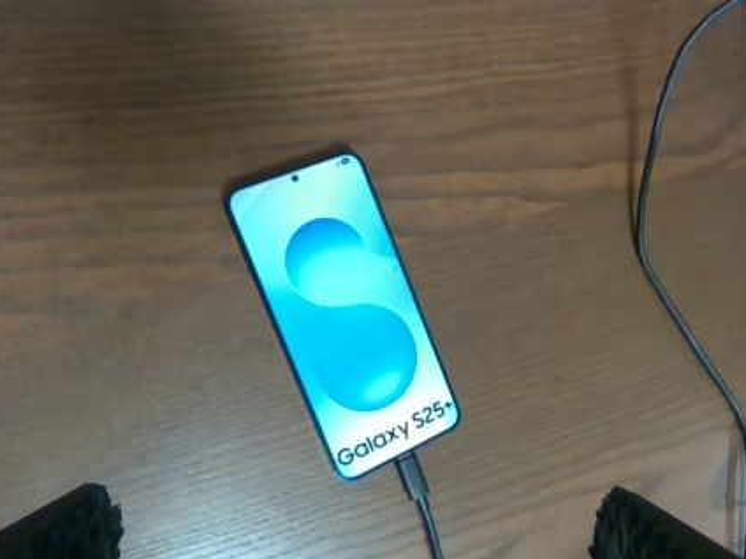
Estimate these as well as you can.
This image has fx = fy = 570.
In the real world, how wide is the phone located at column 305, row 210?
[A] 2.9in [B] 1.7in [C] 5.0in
[A]
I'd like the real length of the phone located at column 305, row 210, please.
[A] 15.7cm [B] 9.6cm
[A]
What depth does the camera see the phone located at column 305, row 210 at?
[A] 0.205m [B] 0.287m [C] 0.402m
[B]
